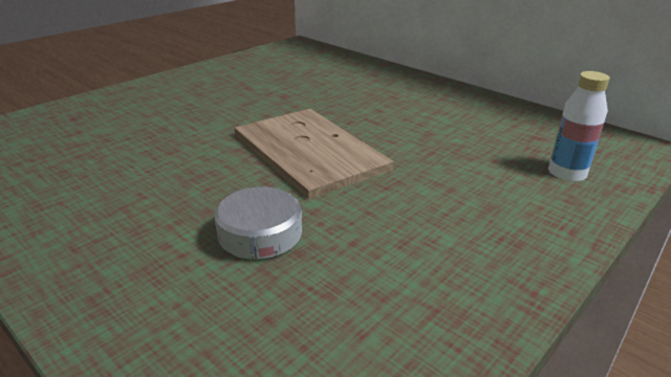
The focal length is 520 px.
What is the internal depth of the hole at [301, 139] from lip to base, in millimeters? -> 3
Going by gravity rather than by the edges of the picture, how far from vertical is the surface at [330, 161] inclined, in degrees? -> 90
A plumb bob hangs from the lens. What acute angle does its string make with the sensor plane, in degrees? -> 32
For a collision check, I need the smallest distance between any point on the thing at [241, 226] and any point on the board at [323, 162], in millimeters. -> 41
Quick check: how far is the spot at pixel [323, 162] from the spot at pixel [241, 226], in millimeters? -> 182
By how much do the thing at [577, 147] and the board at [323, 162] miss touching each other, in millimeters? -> 197
